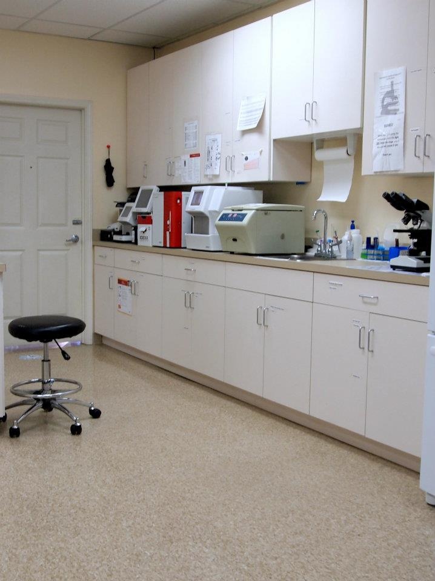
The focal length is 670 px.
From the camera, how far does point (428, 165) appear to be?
10.4ft

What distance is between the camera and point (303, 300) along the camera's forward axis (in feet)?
11.6

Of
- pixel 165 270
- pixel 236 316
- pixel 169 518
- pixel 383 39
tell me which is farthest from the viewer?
pixel 165 270

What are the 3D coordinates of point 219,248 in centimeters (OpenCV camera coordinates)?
(1, -28, 440)

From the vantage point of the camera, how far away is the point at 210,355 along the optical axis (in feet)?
14.1

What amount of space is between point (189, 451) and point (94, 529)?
0.89 meters

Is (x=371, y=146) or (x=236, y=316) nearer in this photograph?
(x=371, y=146)

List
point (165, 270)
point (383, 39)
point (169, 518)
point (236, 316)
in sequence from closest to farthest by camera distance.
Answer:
point (169, 518)
point (383, 39)
point (236, 316)
point (165, 270)

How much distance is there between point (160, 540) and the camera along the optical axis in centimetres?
241

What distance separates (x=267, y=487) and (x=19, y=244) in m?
3.51

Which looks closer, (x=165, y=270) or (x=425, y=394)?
(x=425, y=394)

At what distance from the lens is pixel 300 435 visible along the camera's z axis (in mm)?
3543

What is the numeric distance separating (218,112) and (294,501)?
2.84 m

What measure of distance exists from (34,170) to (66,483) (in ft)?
11.1

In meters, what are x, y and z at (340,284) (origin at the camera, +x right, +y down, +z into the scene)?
(0.61, -0.03, 3.29)

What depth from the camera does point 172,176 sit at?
519 cm

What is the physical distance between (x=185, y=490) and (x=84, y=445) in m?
0.75

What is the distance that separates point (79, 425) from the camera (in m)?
3.51

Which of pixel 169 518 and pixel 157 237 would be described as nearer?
pixel 169 518

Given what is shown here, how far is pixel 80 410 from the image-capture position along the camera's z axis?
393 cm

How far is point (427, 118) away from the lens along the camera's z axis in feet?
10.3

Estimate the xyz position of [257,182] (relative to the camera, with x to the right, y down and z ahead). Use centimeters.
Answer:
(28, -76, 472)

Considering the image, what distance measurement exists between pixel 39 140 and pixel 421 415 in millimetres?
4018
